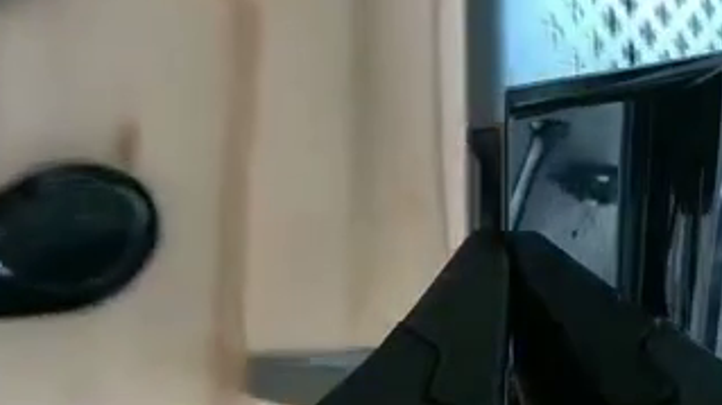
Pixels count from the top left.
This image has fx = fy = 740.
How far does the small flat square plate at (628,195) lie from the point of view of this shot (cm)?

Looks like 13.4 cm.

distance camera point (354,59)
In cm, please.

Around 33.3 cm.

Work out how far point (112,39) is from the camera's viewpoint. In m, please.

0.282 m or so.

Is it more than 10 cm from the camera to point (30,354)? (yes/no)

Yes.

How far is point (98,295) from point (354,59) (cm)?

About 14.5 cm.

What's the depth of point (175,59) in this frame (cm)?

The camera is 29.4 cm from point (175,59).

